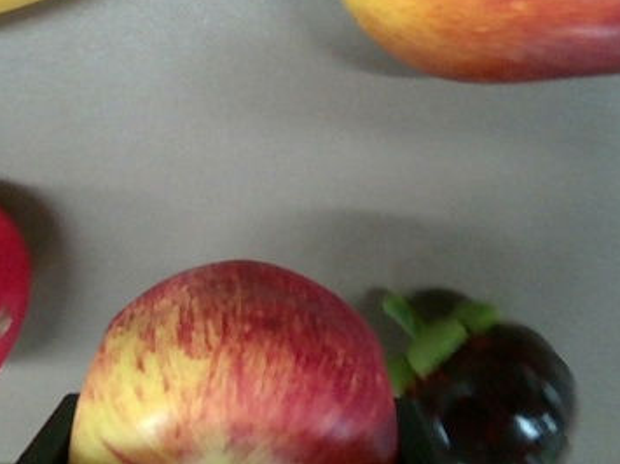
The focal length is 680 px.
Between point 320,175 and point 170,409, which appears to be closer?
point 170,409

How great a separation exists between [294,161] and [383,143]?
32 mm

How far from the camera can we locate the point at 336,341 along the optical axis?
13.5cm

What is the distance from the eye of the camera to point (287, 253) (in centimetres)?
25.4

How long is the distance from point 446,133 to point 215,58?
86mm

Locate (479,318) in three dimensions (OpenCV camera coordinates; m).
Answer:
(0.058, 0.029, 0.237)

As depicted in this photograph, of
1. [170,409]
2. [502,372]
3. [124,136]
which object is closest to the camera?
[170,409]

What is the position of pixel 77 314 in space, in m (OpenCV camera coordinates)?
(-0.090, 0.032, 0.260)

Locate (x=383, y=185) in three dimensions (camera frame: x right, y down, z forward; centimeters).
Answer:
(2.6, -1.7, 24.7)

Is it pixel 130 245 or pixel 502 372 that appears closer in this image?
pixel 502 372

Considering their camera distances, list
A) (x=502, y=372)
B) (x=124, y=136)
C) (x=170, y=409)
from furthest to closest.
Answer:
1. (x=124, y=136)
2. (x=502, y=372)
3. (x=170, y=409)

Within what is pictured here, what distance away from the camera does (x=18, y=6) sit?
0.21 m

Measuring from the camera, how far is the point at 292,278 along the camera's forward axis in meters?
0.15

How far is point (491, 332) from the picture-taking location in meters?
0.23

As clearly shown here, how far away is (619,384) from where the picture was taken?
0.27 meters

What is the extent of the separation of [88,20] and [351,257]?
12.7 centimetres

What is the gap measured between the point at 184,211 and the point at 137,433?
134mm

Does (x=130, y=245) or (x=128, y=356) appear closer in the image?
(x=128, y=356)

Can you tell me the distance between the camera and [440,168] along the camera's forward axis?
0.24 metres

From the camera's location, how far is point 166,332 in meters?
0.13

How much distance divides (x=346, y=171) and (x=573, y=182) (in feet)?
0.27

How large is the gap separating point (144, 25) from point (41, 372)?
142 mm

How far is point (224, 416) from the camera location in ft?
0.40
